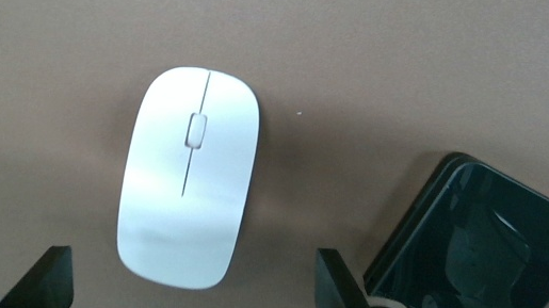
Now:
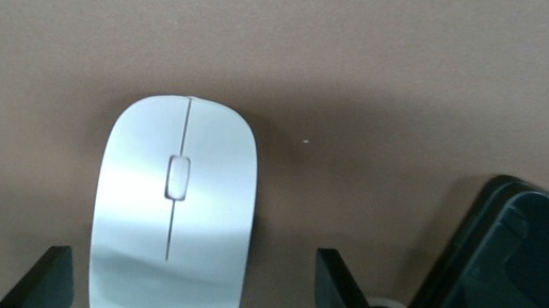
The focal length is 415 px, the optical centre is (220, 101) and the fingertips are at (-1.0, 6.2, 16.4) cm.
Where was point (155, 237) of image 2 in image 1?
[175, 174]
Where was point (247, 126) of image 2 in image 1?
[254, 96]
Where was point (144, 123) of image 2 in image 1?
[171, 87]
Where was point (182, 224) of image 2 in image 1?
[196, 167]
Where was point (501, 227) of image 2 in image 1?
[449, 190]
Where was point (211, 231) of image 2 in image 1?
[219, 172]
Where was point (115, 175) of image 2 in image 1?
[146, 128]
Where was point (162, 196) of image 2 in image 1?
[183, 144]
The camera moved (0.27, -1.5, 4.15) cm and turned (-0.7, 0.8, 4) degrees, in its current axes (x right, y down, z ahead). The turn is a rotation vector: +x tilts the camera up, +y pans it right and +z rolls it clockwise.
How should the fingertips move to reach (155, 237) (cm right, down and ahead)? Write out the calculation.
Same point in image 1: (175, 174)
Lens distortion: small
Corrected for the turn = (175, 174) rotated by (0.7, -0.8, -4) degrees = (174, 172)
Disparity in y = 172 - 237 = -65 px
Pixels from centre = 172 - 101 = 71 px
Depth = (focal length * move down - pixels from centre * move ahead) / disparity = (415 * (-1.5) - 71 * 4.15) / (-65) = (-622.5 - 294.65) / (-65) = -917.15 / (-65) = 14.1 cm
Right of the camera = (x - centre x) * depth / focal length = (155 - 220) * 14.1 / 415 = -2.2 cm
Down from the camera = (y - centre y) * depth / focal length = (237 - 101) * 14.1 / 415 = 4.6 cm
From the fingertips = (right, down, depth) - fingertips = (-2.2, 4.6, 14.1) - (-1.0, 6.2, 16.4) = (-1.2, -1.6, -2.3) cm
Between the fingers? no
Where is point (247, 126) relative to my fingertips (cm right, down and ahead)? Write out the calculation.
Same point in image 1: (254, 96)
Lens distortion: small
Corrected for the turn = (254, 96) rotated by (0.7, -0.8, -4) degrees = (248, 89)
Disparity in y = 89 - 126 = -37 px
Pixels from centre = 89 - 101 = -12 px
Depth = (focal length * move down - pixels from centre * move ahead) / disparity = (415 * (-1.5) - (-12) * 4.15) / (-37) = (-622.5 - (-49.8)) / (-37) = -572.7 / (-37) = 15.5 cm
Right of the camera = (x - centre x) * depth / focal length = (247 - 220) * 15.5 / 415 = 1.0 cm
Down from the camera = (y - centre y) * depth / focal length = (126 - 101) * 15.5 / 415 = 0.9 cm
From the fingertips = (right, down, depth) - fingertips = (1.0, 0.9, 15.5) - (-1.0, 6.2, 16.4) = (2.0, -5.3, -0.9) cm
Between the fingers? no
